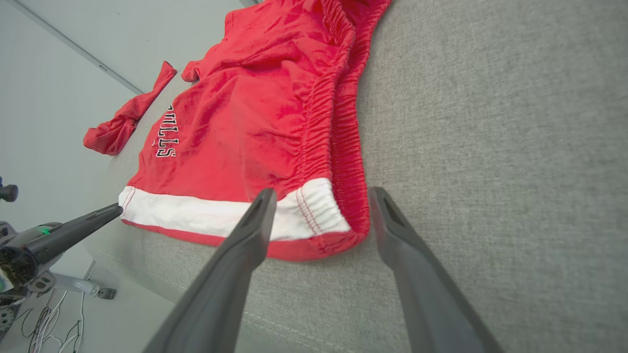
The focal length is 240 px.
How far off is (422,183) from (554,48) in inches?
3.01

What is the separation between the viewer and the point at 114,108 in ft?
3.929

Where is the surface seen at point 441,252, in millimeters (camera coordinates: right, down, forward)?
(52, 31, 98)

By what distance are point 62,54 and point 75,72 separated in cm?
8.3

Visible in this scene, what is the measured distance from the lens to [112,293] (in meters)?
0.933

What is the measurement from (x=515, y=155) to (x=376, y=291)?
8.0cm

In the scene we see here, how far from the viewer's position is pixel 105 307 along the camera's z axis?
93.0cm

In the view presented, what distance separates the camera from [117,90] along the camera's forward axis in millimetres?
1198

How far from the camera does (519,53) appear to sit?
0.339 feet

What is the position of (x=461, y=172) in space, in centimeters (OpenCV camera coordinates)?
(6.2, -0.1, 10.1)

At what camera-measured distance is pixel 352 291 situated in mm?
116

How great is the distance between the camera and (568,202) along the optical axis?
78mm

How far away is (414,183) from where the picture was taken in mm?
111

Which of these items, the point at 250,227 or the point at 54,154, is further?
the point at 54,154

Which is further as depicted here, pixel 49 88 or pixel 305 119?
pixel 49 88

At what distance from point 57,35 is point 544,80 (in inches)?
63.86

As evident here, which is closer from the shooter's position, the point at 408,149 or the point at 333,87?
the point at 408,149

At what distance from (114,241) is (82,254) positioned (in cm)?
108.0

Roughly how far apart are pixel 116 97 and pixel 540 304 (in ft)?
5.315

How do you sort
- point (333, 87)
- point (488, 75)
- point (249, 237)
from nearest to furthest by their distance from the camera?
1. point (249, 237)
2. point (488, 75)
3. point (333, 87)

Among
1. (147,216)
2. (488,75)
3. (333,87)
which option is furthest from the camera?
(147,216)

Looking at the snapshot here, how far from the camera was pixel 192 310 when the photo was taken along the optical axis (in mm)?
57

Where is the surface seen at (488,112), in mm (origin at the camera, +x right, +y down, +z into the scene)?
(75, -27, 102)
